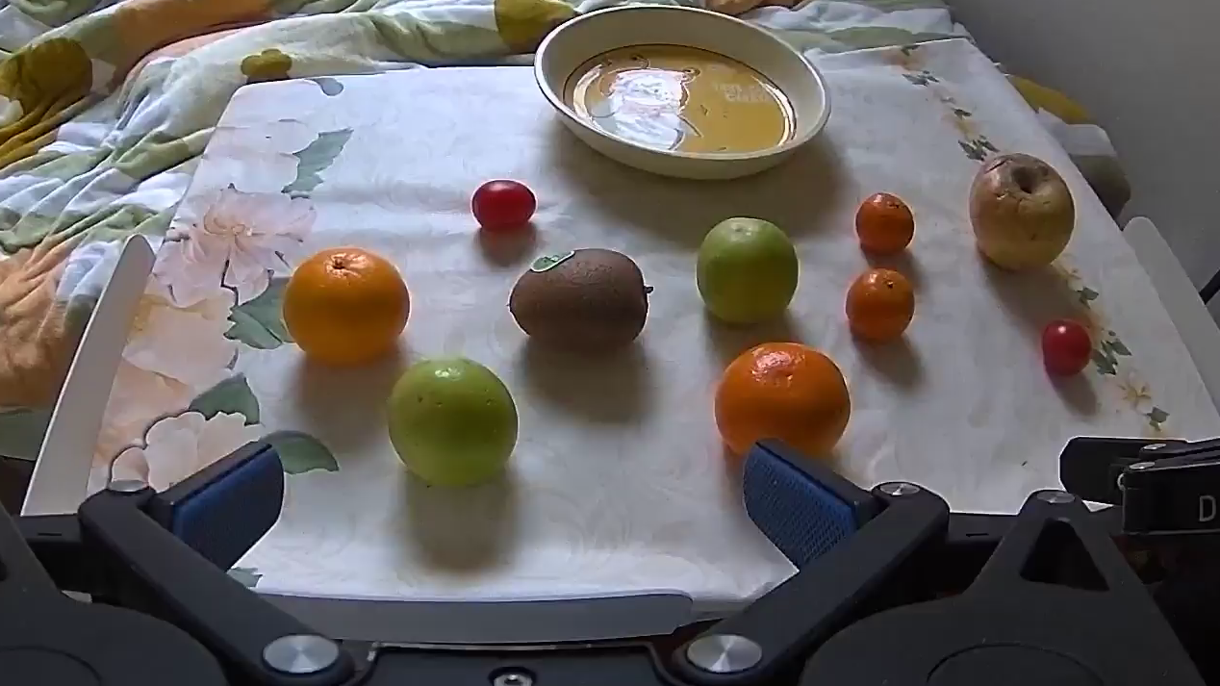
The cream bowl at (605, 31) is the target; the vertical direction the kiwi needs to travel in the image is up.
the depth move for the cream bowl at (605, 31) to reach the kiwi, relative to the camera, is closer
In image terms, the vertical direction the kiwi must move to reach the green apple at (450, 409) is down.
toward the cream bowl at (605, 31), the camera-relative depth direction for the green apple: farther
